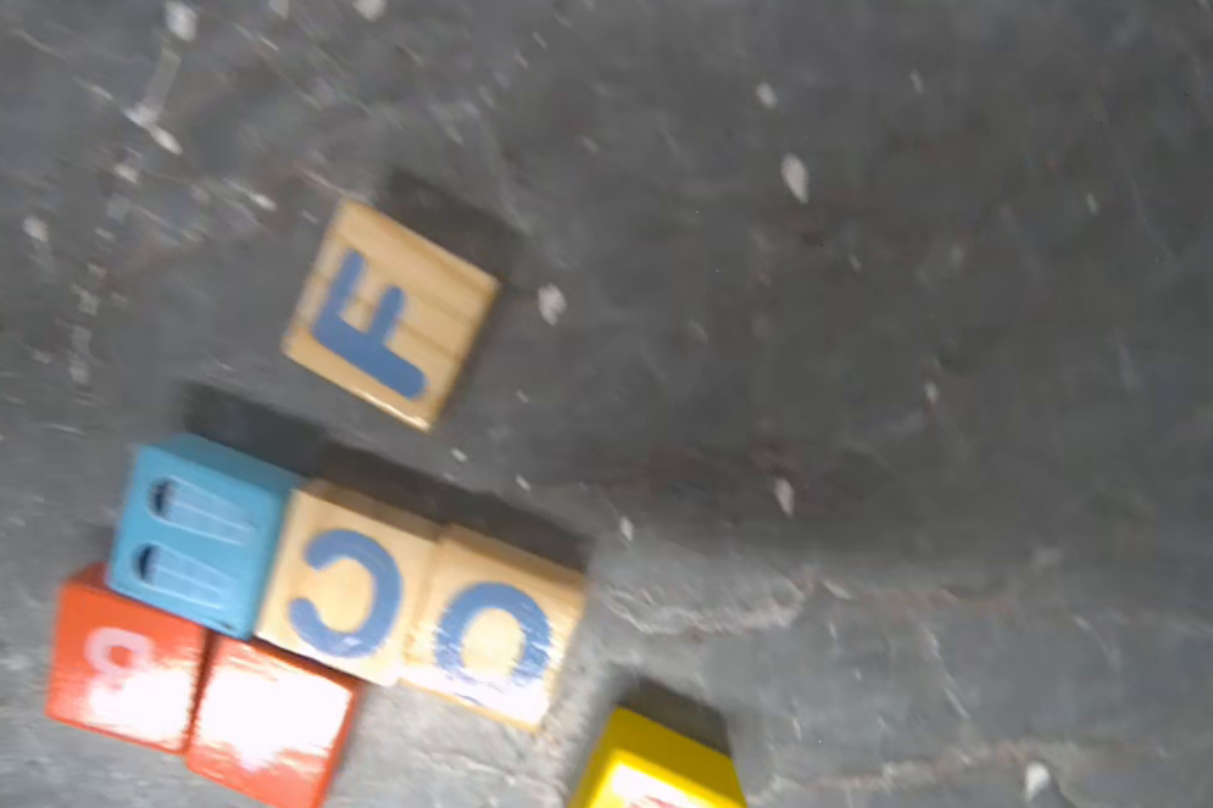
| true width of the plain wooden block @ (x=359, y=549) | 0.03 m |
